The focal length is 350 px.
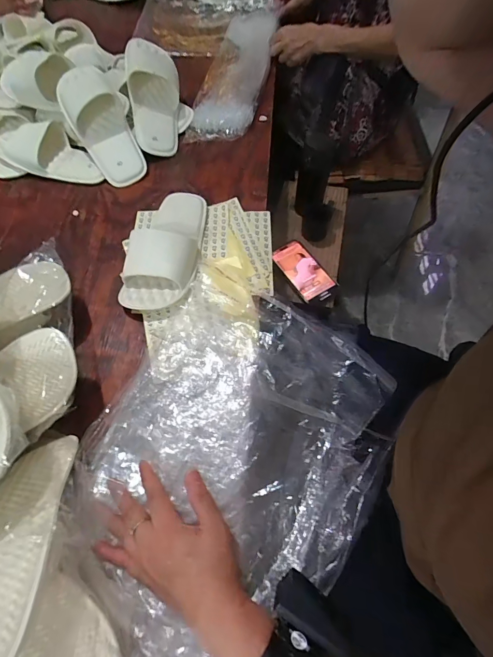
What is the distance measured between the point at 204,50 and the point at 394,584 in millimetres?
1190

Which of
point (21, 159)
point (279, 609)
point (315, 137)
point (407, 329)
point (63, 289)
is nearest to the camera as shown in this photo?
point (279, 609)

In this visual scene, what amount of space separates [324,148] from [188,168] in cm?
47.7

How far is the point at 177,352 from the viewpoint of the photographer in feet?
1.52

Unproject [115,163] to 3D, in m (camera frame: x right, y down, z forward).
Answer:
(-0.234, -0.296, 0.634)

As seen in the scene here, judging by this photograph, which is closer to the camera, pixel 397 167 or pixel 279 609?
pixel 279 609

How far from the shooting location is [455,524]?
254mm

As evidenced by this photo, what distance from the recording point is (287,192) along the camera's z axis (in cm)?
87.5

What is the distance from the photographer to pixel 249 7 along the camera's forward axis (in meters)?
1.00

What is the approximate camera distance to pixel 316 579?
36.3 cm

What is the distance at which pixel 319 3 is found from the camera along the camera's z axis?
885 mm

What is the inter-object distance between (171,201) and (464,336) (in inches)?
43.05

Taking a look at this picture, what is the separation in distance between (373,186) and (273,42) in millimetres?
421

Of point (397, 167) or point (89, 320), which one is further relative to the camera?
point (397, 167)

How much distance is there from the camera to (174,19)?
96.9 centimetres

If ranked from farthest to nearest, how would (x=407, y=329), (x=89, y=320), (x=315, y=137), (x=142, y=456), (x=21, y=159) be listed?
(x=407, y=329), (x=315, y=137), (x=21, y=159), (x=89, y=320), (x=142, y=456)

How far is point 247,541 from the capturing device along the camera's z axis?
1.204 ft

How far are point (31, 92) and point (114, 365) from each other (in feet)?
1.77

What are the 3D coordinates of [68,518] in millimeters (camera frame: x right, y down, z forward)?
(-161, 172, 320)

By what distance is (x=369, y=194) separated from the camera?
3.255 feet

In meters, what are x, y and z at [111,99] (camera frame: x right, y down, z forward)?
(-0.239, -0.406, 0.627)

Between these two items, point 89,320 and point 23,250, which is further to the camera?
point 23,250

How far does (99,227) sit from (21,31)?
0.69 metres
